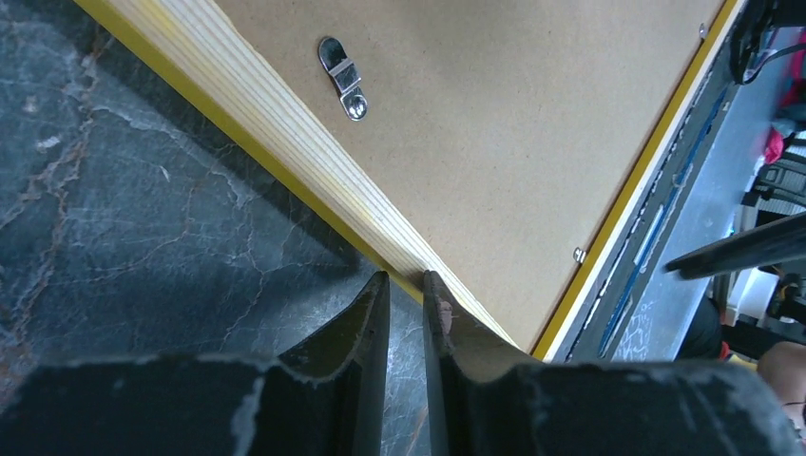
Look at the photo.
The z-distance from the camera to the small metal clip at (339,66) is 0.112 m.
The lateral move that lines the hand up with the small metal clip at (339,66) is 0.017 m to the left.
